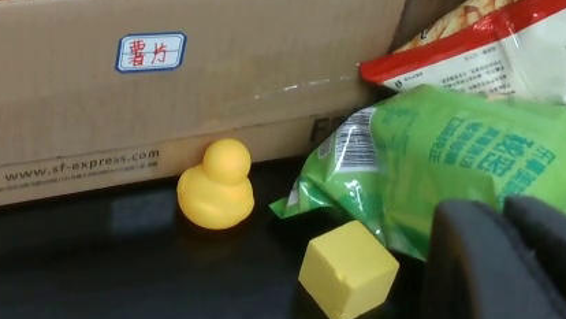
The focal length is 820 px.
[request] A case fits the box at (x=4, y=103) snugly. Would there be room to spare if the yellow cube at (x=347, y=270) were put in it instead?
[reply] yes
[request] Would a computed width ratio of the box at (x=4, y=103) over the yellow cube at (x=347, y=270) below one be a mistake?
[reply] yes
